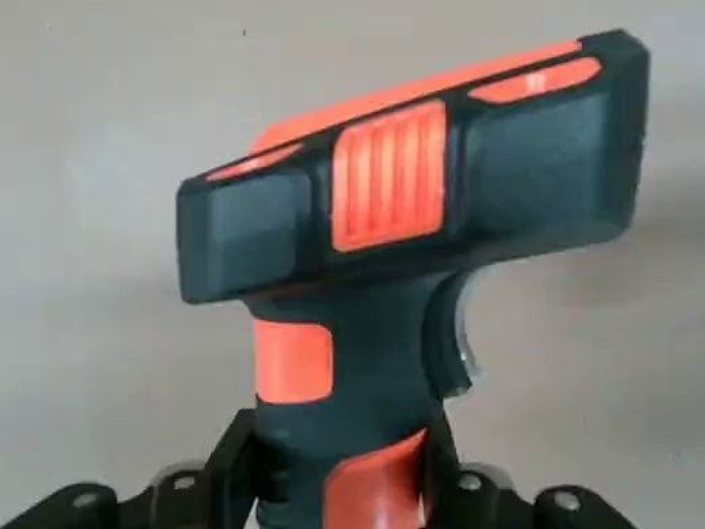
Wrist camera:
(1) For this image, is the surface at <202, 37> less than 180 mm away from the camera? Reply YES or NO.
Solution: NO
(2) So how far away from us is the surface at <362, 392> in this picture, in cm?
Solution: 12.0
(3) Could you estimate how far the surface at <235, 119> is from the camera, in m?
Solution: 0.414
